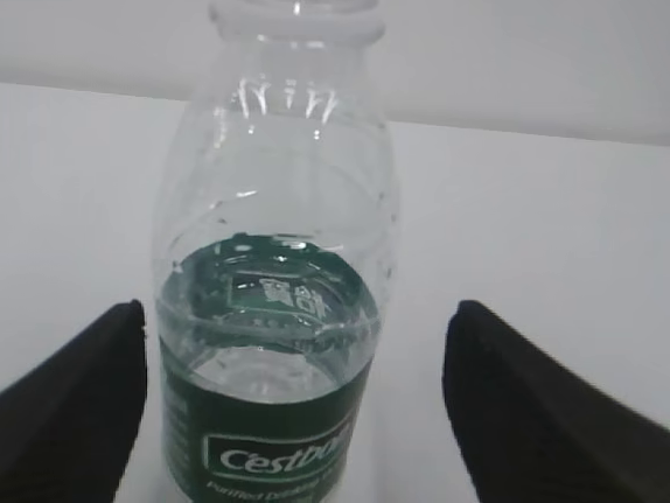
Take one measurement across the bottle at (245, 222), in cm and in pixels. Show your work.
Actual size: about 13.1 cm
Endpoints: (155, 222), (396, 222)
Size in the image = 396 - 155 = 241 px
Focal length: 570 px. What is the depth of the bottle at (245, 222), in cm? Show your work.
Distance = focal length * actual size / size in the image = 570 * 13.1 / 241 = 31.0 cm
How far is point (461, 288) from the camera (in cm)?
27.9
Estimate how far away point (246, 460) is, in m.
0.143
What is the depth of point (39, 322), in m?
0.242
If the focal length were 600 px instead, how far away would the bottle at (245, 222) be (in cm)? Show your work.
Distance = focal length * actual size / size in the image = 600 * 13.1 / 241 = 32.6 cm
